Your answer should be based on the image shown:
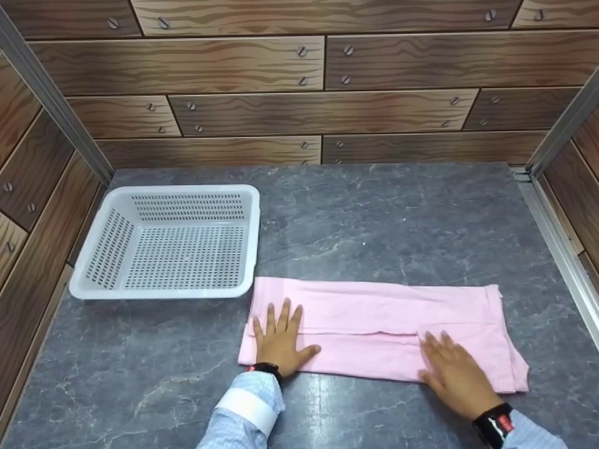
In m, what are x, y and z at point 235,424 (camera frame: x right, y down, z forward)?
(-0.088, 0.277, 0.478)

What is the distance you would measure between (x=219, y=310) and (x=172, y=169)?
44.5 centimetres

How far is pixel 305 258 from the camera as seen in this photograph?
2.565 feet

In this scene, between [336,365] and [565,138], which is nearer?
[336,365]

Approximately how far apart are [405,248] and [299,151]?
37.2 centimetres

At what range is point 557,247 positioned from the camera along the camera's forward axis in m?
0.822

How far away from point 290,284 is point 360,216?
0.249 meters

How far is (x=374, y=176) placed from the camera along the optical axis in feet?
2.980

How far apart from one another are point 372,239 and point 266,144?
1.197 feet

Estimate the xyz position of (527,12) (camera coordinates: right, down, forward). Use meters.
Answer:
(0.424, -0.396, 0.616)

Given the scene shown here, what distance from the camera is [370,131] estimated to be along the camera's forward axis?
845 mm

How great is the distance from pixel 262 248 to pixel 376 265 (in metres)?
0.266

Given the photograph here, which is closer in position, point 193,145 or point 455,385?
point 455,385

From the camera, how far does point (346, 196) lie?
34.35 inches

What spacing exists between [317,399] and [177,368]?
10.74 inches

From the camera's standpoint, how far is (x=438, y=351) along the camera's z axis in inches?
24.30

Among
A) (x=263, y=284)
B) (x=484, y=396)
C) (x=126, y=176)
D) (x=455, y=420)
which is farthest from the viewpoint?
(x=126, y=176)

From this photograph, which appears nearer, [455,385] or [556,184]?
[455,385]

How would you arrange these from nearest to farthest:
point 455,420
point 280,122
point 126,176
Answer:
point 455,420
point 280,122
point 126,176

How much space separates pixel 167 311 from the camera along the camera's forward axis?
2.373ft

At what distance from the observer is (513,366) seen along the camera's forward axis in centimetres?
62.6

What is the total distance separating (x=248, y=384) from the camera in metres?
0.530

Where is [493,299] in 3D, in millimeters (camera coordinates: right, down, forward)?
(399, 154, 694)
